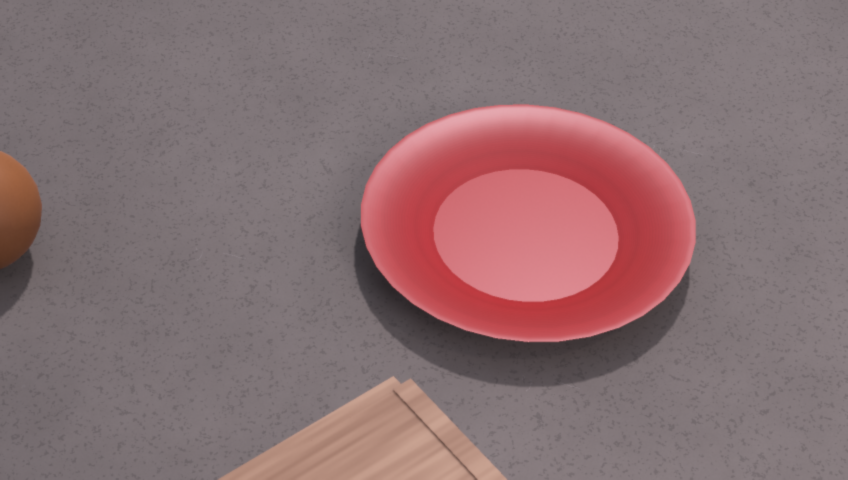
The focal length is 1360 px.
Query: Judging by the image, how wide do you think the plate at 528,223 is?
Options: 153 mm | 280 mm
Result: 153 mm
